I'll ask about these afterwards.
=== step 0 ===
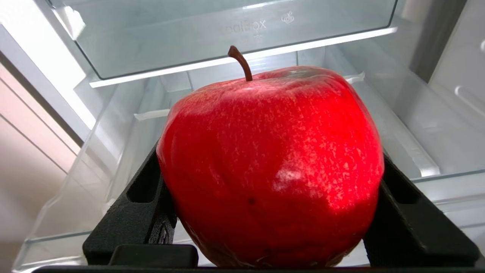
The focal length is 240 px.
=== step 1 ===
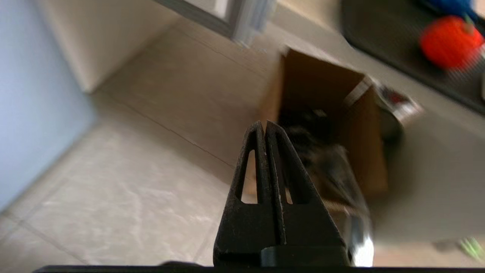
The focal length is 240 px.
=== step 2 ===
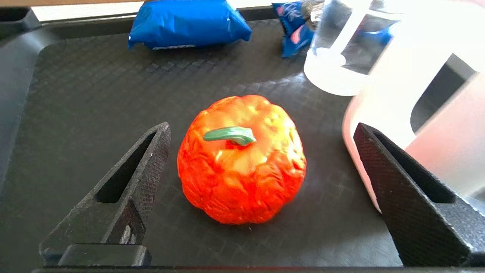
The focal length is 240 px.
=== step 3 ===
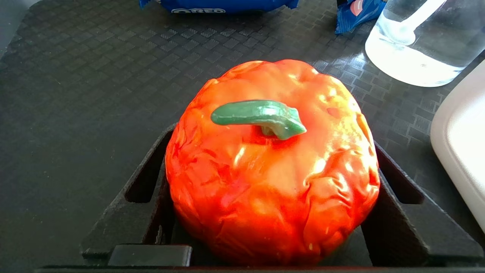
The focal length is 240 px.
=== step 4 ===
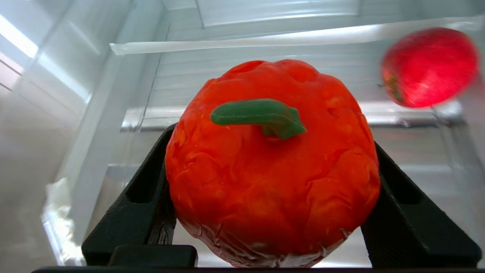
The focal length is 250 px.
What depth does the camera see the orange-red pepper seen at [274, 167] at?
0.067 m
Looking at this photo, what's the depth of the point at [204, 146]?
0.071 m
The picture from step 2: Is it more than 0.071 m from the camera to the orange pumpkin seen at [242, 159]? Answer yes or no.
Yes
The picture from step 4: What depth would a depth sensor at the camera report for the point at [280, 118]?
0.064 m
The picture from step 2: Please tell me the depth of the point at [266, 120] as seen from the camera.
0.139 m
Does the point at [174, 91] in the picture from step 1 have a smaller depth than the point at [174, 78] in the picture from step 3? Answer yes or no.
No
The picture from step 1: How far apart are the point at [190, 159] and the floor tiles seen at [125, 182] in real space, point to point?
0.282 m
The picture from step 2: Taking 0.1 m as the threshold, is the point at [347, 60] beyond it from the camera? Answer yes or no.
Yes
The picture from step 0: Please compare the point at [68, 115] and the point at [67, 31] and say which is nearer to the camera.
The point at [67, 31]
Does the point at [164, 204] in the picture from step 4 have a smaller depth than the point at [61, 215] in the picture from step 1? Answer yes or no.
Yes
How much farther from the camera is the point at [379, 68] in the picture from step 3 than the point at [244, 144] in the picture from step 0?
0.110 m
